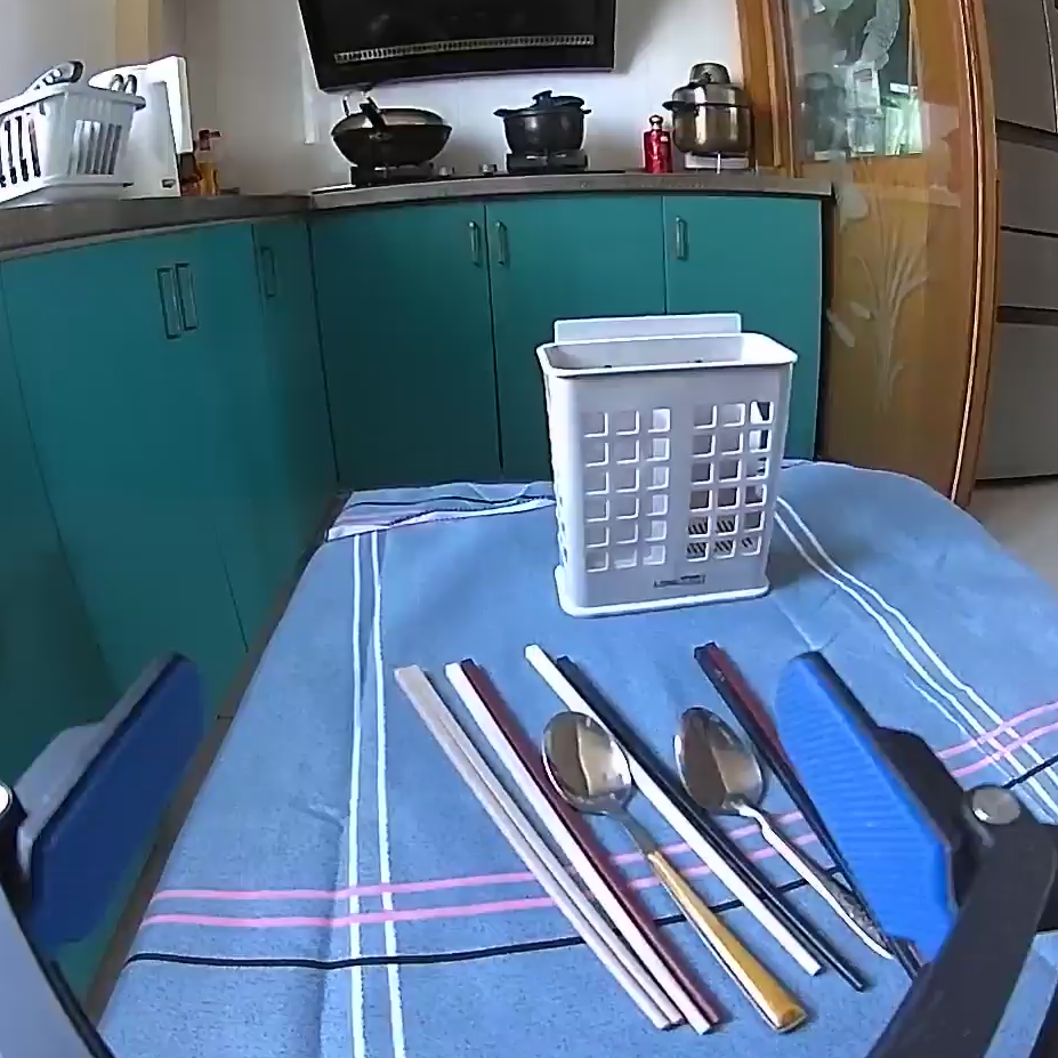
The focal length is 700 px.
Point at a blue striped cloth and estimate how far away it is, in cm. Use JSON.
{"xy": [284, 828], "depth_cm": 27.5}
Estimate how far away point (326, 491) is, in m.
1.662
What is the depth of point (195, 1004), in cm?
18.1
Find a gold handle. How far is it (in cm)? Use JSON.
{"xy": [592, 776], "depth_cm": 28.4}
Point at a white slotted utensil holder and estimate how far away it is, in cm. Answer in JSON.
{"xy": [667, 479], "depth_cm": 39.5}
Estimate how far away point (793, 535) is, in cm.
48.3
